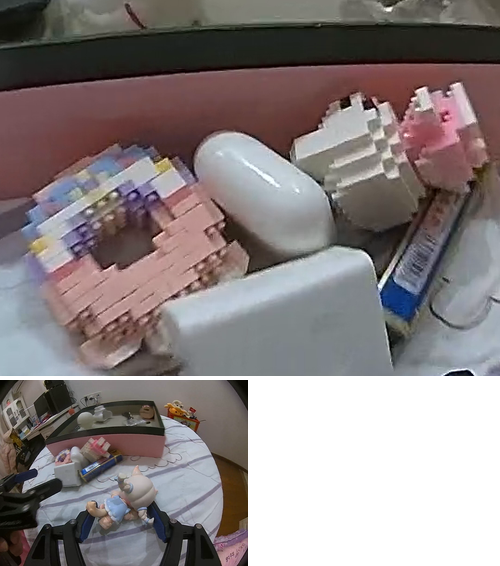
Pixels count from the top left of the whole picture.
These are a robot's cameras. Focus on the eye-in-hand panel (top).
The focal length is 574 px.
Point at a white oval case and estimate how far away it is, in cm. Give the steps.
Location: (263, 195)
Edges: (237, 226), (293, 164)
Size in pixels = sqrt((293 - 237)^2 + (226 - 164)^2) = 84 px
Real size ≈ 2.1 cm
Distance = focal length * real size / size in pixels = 574 * 2.1 / 84 = 14.4 cm
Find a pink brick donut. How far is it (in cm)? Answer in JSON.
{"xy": [122, 252], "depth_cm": 15.1}
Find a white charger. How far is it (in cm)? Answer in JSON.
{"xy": [279, 354], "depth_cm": 12.5}
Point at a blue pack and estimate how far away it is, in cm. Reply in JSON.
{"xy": [433, 256], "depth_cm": 15.2}
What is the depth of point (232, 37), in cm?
14.1
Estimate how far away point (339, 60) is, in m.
0.150
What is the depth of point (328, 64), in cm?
15.0
